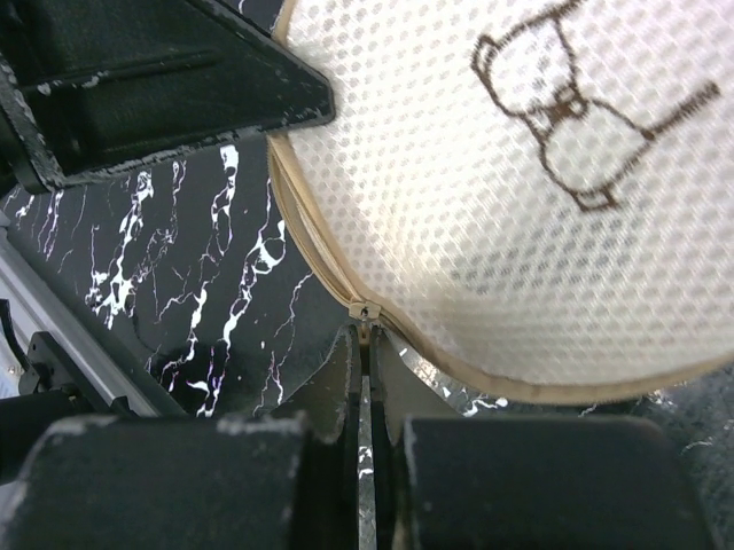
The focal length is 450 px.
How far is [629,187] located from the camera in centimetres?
10.0

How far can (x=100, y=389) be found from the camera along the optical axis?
0.36 metres

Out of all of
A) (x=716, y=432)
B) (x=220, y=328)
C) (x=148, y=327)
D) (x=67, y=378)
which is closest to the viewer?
(x=716, y=432)

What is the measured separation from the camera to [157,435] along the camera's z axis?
0.03 m

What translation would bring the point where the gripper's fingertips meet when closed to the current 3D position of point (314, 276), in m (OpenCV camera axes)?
(-0.031, -0.021, 0.108)

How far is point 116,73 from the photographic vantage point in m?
0.11

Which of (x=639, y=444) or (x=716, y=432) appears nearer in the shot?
(x=639, y=444)

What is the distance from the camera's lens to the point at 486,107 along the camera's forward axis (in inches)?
4.40

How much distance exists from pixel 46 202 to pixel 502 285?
0.47m

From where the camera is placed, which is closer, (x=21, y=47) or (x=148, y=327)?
(x=21, y=47)

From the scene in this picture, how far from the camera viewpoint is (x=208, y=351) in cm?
30.2

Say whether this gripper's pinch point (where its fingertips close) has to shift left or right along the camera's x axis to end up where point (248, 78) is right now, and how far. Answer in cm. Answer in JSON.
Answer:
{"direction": "left", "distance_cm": 3.4}

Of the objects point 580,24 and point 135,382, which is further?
point 135,382

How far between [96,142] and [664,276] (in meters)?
0.15

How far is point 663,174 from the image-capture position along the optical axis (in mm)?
96

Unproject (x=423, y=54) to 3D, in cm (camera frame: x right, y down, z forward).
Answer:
(1.4, -6.0, 11.9)

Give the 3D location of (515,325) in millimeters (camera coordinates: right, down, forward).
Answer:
(39, 12, 120)

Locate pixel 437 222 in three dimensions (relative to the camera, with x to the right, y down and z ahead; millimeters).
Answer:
(18, -16, 123)

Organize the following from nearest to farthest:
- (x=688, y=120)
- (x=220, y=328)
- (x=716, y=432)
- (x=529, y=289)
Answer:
(x=688, y=120) < (x=529, y=289) < (x=716, y=432) < (x=220, y=328)

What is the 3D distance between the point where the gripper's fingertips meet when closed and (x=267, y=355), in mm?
142

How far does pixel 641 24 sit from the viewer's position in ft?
0.32

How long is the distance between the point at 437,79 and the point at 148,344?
1.001 ft

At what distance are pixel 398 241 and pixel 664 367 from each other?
0.242ft

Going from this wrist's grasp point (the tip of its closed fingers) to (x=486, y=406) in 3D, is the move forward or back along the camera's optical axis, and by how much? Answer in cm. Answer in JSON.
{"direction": "forward", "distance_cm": 5.5}

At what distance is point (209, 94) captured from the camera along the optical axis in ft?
0.41

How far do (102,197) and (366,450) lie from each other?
37.5 centimetres
